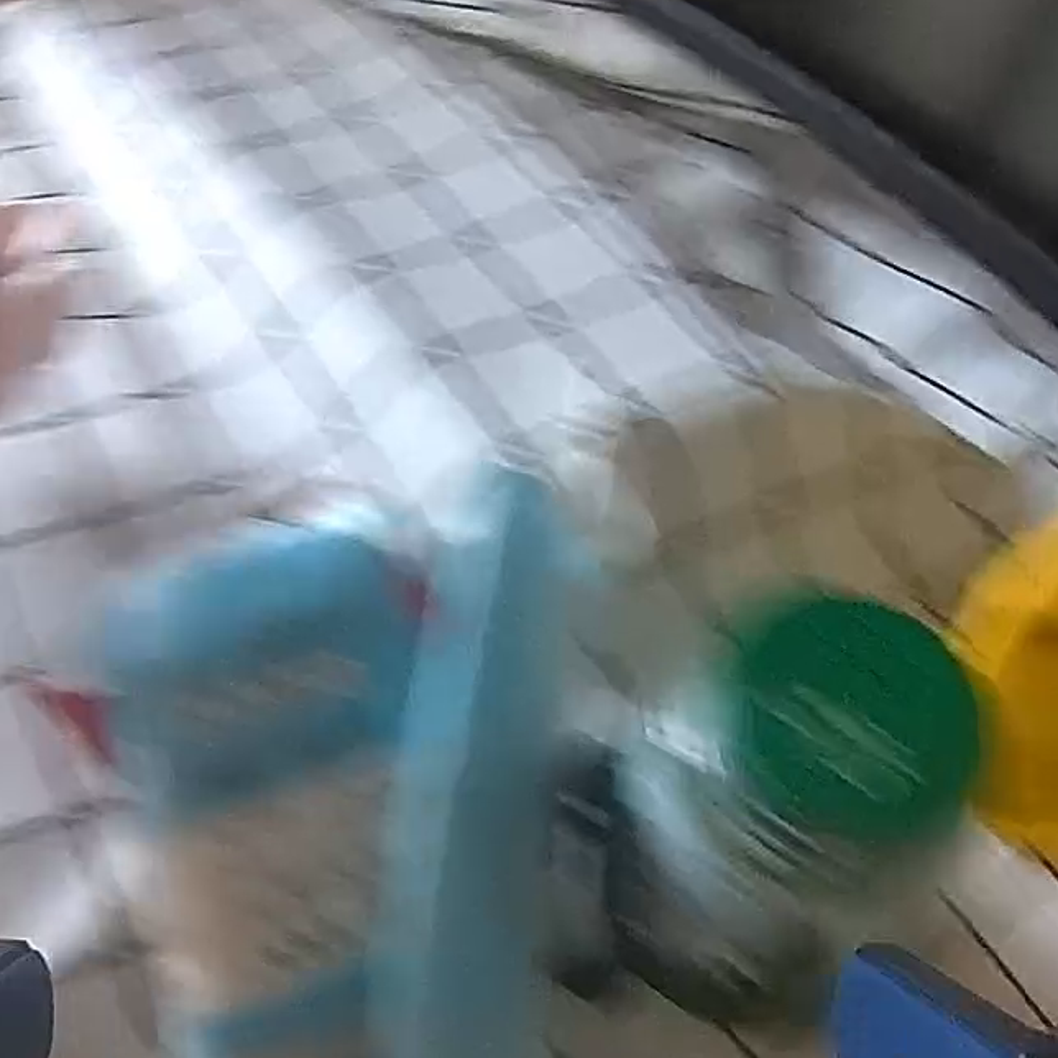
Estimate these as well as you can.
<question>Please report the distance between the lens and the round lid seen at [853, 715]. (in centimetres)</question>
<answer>About 23.0 centimetres from the camera.</answer>
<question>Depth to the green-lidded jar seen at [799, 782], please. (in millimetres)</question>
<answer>219 millimetres or so.</answer>
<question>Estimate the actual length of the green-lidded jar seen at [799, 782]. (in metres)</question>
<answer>I'd put the green-lidded jar seen at [799, 782] at 0.095 metres.</answer>
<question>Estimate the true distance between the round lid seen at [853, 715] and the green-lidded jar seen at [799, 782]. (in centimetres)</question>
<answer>Around 2.1 centimetres.</answer>
